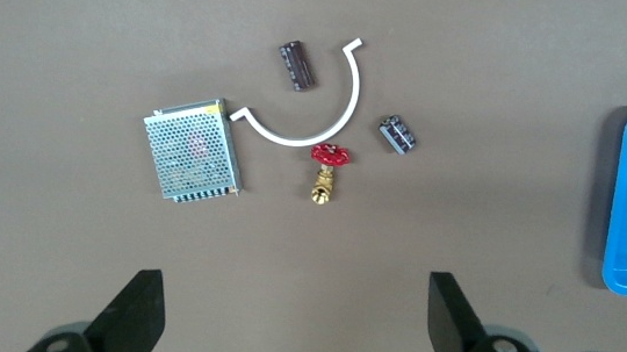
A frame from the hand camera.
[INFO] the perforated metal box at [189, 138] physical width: 4.0 inches
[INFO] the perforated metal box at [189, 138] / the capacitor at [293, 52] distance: 6.8 inches
